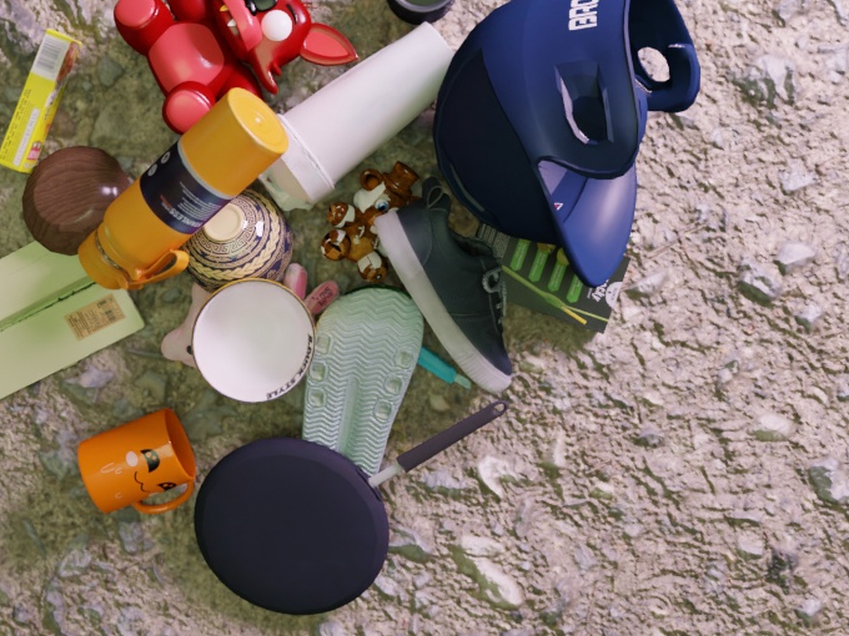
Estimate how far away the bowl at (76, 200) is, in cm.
116.2
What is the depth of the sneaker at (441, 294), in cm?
108.4
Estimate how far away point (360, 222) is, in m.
1.10
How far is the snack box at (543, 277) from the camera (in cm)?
113.6
